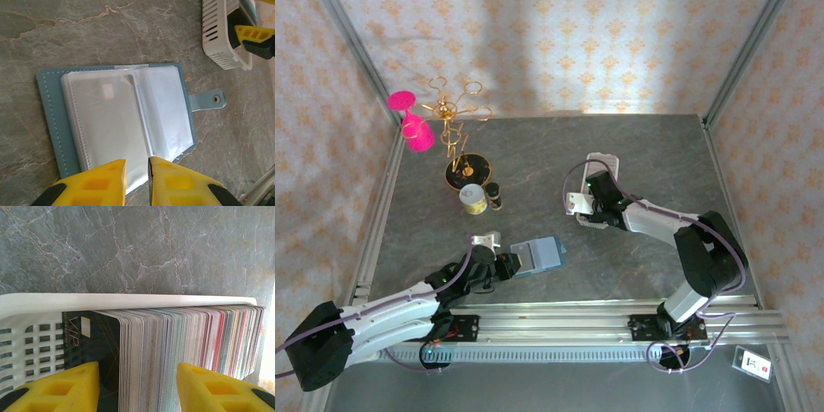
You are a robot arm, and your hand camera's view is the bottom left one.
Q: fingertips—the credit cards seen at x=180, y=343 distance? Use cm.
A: 3.1 cm
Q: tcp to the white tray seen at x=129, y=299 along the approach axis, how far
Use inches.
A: 0.8 in
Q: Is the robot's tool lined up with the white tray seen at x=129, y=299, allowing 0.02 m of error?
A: no
